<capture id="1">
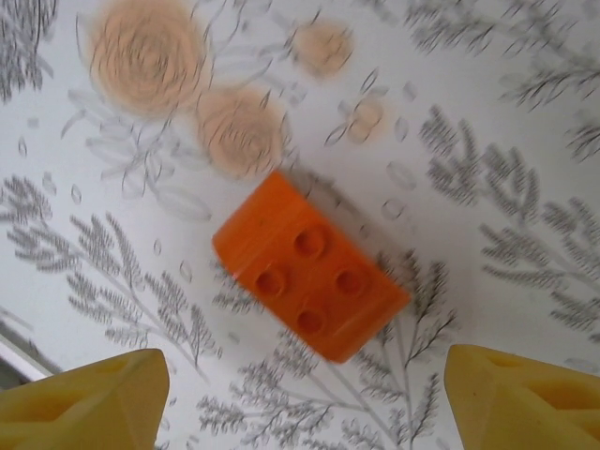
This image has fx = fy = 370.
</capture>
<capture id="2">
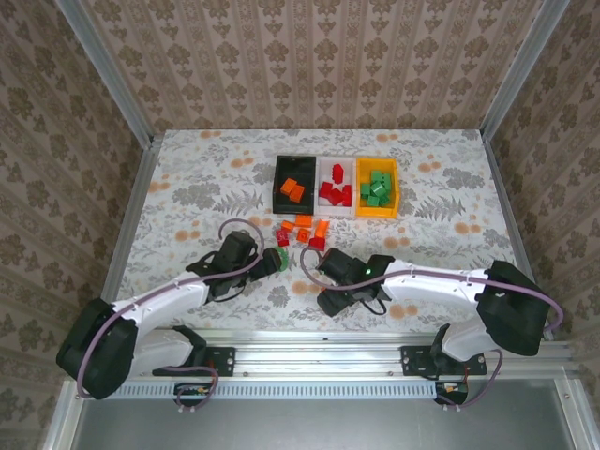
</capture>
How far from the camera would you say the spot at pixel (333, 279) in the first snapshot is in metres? 0.109 metres
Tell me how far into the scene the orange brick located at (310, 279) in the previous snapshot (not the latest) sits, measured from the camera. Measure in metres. 0.109 metres
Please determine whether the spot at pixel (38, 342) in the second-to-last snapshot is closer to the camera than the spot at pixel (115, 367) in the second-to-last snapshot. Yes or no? No
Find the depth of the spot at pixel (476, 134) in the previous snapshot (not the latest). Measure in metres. 0.118 metres
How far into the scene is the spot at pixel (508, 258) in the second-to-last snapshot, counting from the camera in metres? 0.122 metres
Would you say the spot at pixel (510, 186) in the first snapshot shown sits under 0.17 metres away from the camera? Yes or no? Yes
